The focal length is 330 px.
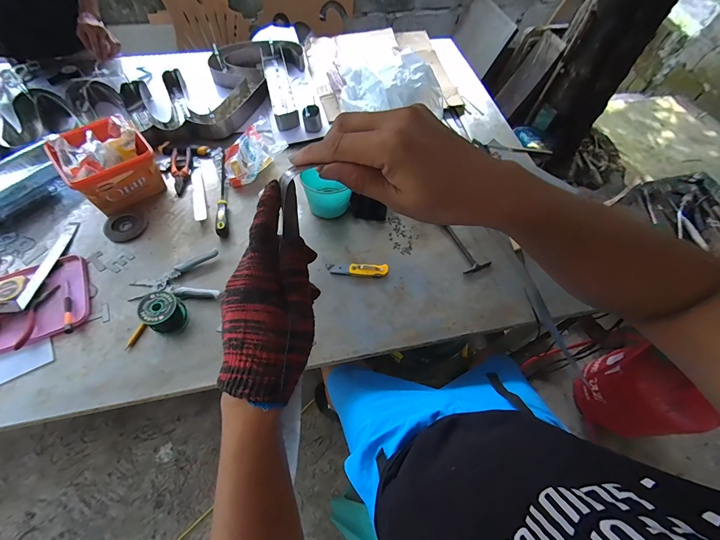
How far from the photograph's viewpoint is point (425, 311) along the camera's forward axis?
0.743 m

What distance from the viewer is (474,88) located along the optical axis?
45.35 inches

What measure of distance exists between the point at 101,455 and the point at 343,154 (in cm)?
152.0

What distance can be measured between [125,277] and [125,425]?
82.4 cm

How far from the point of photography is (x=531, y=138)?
1.677m

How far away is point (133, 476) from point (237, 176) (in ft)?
3.697

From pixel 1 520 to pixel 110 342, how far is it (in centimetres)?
104.4

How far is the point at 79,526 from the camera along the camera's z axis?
3.586 ft

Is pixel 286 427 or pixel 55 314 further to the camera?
pixel 55 314

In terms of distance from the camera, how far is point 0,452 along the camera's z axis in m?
1.185

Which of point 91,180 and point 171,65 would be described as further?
point 171,65

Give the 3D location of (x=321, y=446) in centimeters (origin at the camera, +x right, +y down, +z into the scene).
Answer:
(-14.6, 67.8, 126.3)

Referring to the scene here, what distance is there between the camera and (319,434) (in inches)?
50.38

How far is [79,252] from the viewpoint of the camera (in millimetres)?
767

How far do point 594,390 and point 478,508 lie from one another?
123.1cm

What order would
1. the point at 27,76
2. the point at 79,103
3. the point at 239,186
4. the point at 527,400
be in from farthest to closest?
1. the point at 27,76
2. the point at 79,103
3. the point at 239,186
4. the point at 527,400

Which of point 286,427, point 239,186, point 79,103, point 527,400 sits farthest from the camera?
point 79,103

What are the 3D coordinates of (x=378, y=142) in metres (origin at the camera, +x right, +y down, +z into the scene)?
(0.013, -0.087, 0.224)

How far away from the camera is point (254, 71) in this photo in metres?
1.118

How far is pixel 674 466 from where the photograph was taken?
131.3 cm

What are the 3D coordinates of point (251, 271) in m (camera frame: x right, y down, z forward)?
(-0.084, 0.001, 0.254)

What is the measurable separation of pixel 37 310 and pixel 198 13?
167.0 centimetres

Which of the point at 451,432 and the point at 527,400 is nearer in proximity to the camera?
the point at 451,432
